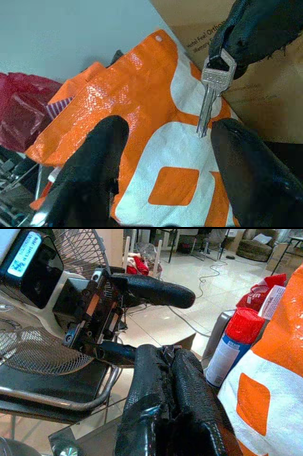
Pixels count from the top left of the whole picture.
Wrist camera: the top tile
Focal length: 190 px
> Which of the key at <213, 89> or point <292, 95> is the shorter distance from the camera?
key at <213, 89>
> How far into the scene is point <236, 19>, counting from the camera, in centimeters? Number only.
9.4
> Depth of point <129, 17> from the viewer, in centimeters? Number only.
59.0
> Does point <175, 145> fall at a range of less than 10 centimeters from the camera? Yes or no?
no
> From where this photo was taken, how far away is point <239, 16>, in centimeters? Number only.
9.2
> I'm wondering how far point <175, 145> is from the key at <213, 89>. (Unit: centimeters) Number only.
18.2
